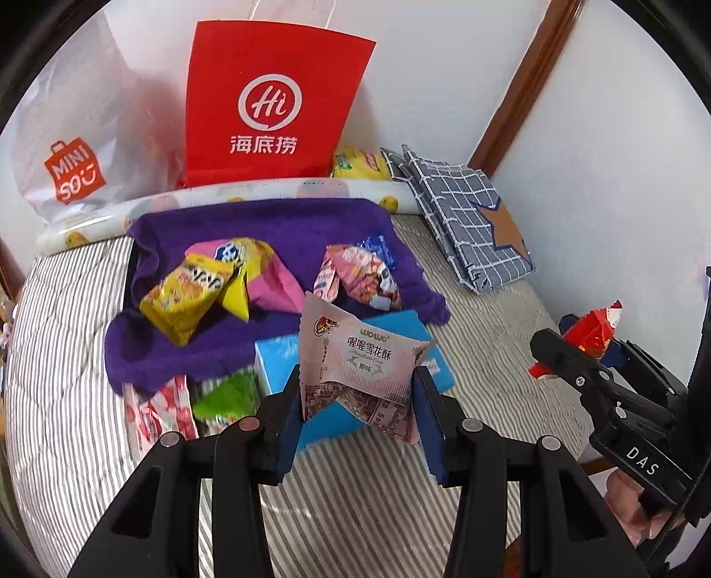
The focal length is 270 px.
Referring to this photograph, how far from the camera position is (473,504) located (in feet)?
0.143

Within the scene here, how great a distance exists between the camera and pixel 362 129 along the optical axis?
1.553 feet

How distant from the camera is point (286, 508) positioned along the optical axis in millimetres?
168

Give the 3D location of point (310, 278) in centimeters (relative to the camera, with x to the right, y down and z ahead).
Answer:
(-5.9, -2.9, 31.6)

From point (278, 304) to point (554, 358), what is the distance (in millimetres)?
220

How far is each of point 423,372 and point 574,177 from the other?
648 mm

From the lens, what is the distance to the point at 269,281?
241mm

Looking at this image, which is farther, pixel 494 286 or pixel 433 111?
pixel 433 111

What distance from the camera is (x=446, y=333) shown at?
0.339 meters

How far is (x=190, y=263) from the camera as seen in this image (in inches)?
8.27

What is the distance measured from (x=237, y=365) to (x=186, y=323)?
0.058m

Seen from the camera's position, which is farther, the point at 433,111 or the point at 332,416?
the point at 433,111

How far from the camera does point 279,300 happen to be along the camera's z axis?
0.243 meters

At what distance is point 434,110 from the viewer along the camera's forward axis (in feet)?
1.580

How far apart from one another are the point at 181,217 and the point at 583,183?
2.471 ft

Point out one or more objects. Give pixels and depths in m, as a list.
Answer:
- pale pink snack packet [356, 365]: 0.108 m
- red-and-white packet [156, 409]: 0.158 m
- green packet [227, 396]: 0.169 m
- blue tissue pack [276, 360]: 0.188 m
- purple towel [285, 222]: 0.353 m

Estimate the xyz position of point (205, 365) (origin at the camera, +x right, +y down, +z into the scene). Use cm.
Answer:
(-12.6, 5.1, 19.3)

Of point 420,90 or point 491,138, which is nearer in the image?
point 420,90
